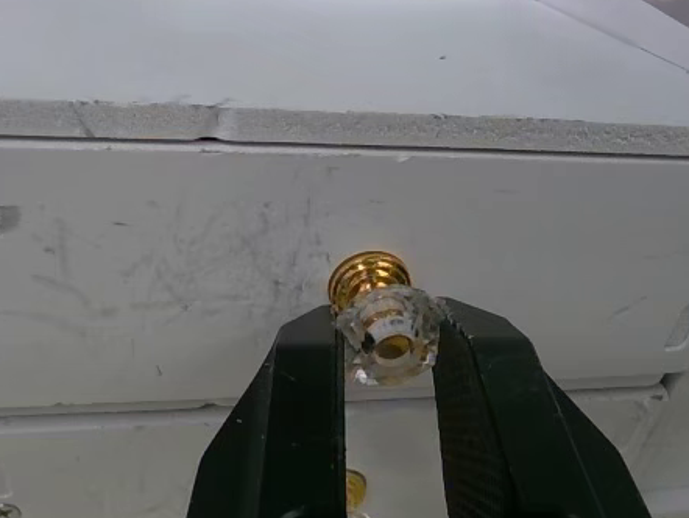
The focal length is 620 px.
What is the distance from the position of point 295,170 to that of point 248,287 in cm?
2.1

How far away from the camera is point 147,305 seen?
9.7cm

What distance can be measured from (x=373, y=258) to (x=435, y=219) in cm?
1.2

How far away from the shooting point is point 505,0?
0.183 metres

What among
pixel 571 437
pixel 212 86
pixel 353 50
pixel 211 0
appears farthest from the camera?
pixel 211 0

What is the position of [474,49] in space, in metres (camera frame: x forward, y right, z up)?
(0.129, 0.027, 0.043)

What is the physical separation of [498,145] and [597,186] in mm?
20

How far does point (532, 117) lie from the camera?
9.4 centimetres

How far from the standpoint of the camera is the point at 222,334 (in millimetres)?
103

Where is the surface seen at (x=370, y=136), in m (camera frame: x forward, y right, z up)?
(0.090, 0.004, 0.018)

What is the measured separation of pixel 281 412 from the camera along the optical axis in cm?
6.9

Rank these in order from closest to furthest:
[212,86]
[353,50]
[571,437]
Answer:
[571,437] < [212,86] < [353,50]

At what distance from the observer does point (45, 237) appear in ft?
0.291

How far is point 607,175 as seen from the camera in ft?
0.329

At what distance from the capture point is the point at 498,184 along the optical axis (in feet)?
0.318

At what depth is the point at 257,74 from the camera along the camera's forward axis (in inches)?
3.88

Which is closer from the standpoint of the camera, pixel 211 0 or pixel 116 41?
pixel 116 41

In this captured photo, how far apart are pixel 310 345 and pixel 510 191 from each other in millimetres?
40

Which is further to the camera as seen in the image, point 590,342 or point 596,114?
point 590,342

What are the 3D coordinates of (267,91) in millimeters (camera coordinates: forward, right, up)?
(91, -11, 25)

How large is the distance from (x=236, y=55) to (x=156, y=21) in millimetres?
28

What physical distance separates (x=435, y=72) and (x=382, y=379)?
0.054 meters

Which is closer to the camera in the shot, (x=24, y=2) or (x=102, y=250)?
(x=102, y=250)
